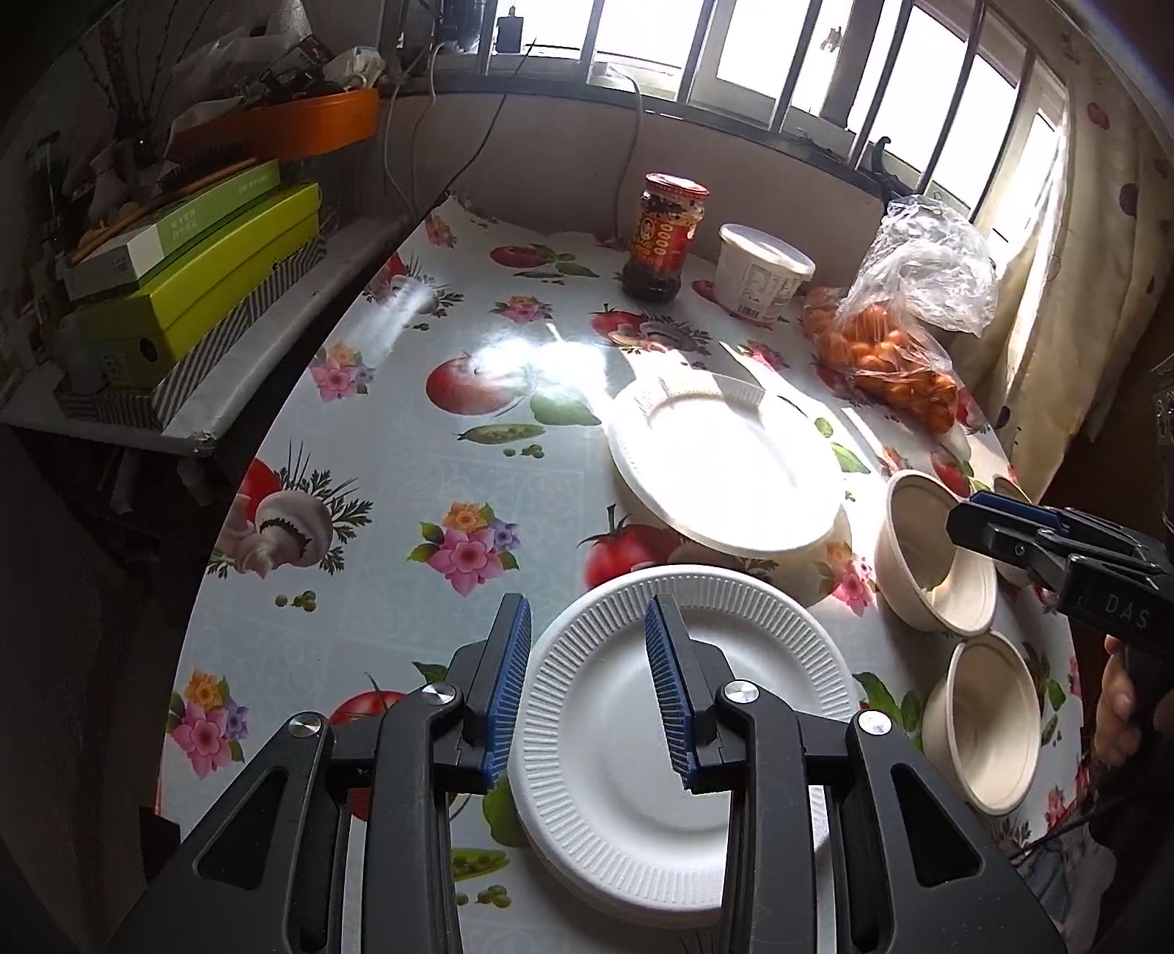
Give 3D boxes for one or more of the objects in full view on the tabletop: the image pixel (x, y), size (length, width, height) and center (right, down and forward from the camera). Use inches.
1. white paper plate: [731, 465]; [6.6, 6.5, 0.8]; [3.9, -0.6, 12.0] in

